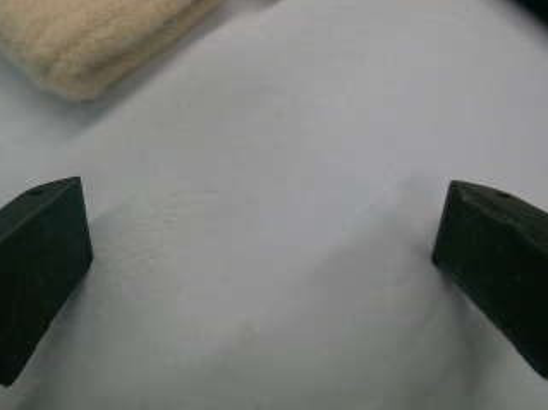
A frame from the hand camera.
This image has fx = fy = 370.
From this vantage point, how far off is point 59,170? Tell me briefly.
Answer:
Estimated at 10.3 cm.
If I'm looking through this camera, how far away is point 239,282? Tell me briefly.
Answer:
Roughly 9.6 cm from the viewpoint.
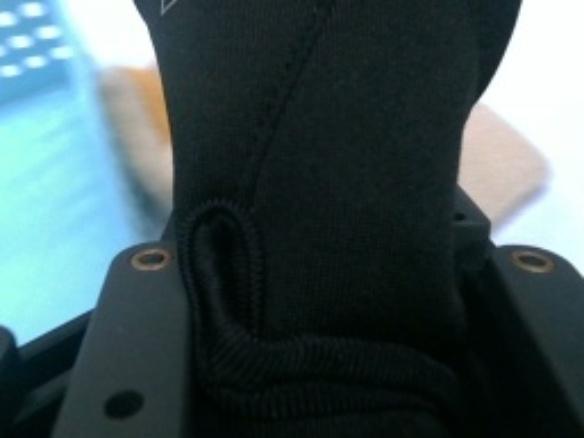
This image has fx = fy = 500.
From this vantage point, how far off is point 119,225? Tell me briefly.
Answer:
Estimated at 25.1 cm.
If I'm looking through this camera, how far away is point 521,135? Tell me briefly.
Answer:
Roughly 26.8 cm from the viewpoint.
